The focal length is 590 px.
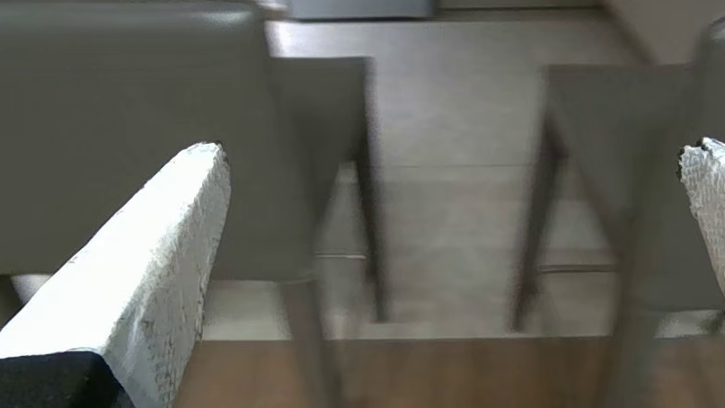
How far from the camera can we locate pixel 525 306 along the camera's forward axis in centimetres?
108.5

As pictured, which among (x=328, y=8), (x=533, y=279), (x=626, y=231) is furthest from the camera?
(x=328, y=8)

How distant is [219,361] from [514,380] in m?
0.56

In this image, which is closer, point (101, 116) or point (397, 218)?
point (101, 116)

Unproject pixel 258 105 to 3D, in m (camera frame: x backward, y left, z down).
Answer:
(-0.429, 0.074, -0.071)

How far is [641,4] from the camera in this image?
1989 millimetres

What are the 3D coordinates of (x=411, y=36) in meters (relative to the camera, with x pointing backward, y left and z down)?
(-2.293, -0.201, -0.664)

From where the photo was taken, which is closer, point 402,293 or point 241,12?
point 241,12

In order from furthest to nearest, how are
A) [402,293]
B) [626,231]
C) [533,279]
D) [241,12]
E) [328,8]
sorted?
[328,8] > [402,293] > [533,279] > [626,231] > [241,12]

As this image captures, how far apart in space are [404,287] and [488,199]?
0.37 m

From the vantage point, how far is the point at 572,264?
1.27 metres

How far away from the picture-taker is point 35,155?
0.48 metres

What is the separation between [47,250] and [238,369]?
641 mm

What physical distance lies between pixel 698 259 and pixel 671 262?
0.068ft

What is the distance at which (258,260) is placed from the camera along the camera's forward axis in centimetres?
52.7

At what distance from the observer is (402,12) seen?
2.48 m

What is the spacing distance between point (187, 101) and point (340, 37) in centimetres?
198.9

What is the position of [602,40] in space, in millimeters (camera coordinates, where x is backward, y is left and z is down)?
(-2145, -919, -623)

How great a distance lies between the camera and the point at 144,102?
0.44 metres

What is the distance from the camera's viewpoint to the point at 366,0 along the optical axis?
8.094 feet

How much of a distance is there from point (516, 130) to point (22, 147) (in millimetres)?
1466

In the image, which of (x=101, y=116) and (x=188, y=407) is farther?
(x=188, y=407)

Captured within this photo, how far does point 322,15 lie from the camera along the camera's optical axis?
2516 millimetres
